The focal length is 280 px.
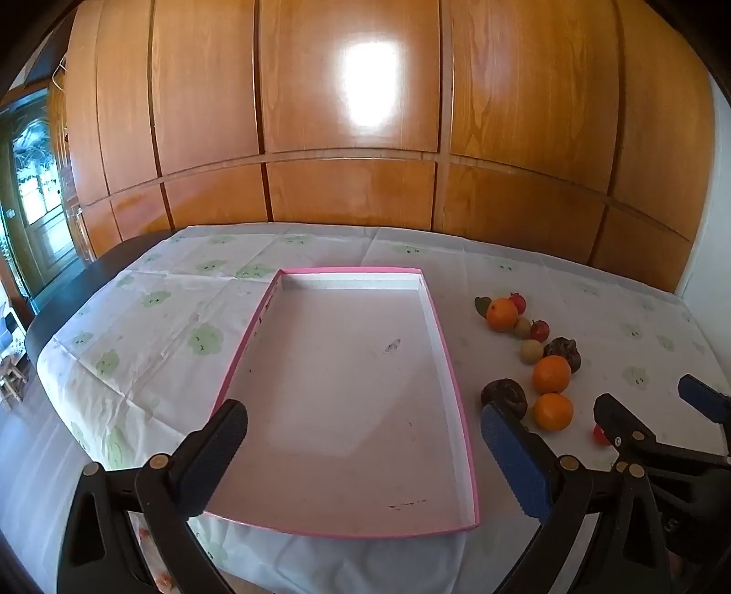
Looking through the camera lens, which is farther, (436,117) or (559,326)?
(436,117)

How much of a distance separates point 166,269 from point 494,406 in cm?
59.0

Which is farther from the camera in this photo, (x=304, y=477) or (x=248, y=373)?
(x=248, y=373)

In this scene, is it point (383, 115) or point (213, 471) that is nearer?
point (213, 471)

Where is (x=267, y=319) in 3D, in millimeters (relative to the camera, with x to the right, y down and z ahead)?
(-109, 1, 311)

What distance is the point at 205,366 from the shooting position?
268 millimetres

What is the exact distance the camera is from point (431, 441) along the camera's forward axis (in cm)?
20.4

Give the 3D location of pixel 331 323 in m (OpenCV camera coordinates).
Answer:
(-0.036, 0.005, 0.316)

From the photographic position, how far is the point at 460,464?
17.7 centimetres

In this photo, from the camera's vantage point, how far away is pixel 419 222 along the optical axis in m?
0.557

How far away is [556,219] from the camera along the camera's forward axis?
0.462 m

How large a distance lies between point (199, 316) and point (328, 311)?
18.2cm

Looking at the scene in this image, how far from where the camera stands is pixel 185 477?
2.22 inches

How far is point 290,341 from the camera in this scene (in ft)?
0.957

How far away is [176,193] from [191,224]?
111 mm

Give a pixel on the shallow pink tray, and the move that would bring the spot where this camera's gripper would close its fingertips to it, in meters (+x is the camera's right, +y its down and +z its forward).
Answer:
[445,366], offset (0.073, 0.007, 0.106)

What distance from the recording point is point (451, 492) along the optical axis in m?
0.169
